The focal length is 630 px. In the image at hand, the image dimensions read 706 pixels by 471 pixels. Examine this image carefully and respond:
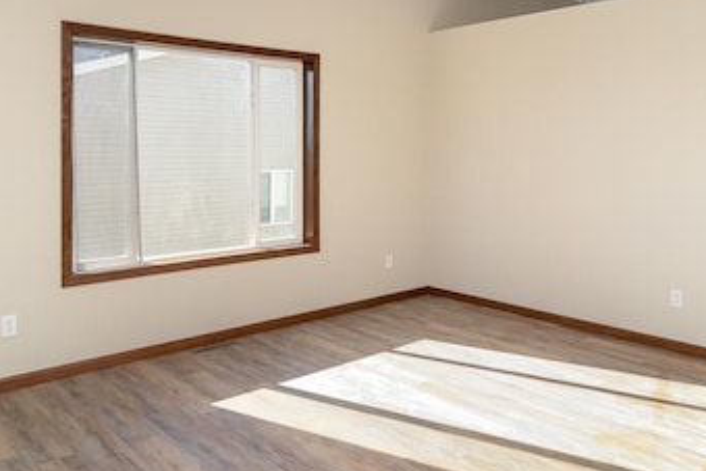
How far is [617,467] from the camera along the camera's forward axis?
9.03 ft

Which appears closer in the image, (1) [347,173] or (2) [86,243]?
(2) [86,243]

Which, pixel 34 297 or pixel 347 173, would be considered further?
pixel 347 173

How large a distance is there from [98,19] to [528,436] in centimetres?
333

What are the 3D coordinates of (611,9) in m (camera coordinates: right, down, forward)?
(1.83, -1.60, 4.22)

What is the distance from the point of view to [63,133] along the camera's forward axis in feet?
12.3

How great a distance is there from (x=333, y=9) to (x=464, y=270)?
249cm

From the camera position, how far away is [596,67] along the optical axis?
4.37 meters

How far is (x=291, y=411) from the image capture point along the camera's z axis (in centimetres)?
342

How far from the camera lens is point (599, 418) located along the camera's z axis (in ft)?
10.6

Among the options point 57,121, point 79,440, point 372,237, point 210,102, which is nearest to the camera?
point 79,440

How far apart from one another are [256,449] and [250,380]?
857 millimetres

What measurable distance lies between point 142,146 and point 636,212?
3.36 meters

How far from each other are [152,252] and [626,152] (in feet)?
10.8

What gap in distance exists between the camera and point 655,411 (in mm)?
3279

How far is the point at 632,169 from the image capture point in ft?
14.0

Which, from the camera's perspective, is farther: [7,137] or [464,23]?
[464,23]

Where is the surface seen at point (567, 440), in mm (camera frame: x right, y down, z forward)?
(1003, 939, 3004)

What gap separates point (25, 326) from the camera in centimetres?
381

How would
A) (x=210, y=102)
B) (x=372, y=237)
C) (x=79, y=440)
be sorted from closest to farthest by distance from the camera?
(x=79, y=440)
(x=210, y=102)
(x=372, y=237)

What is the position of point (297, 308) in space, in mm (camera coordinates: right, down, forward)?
(-407, 538, 5025)

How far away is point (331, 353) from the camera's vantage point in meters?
4.33

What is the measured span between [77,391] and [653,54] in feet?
13.5
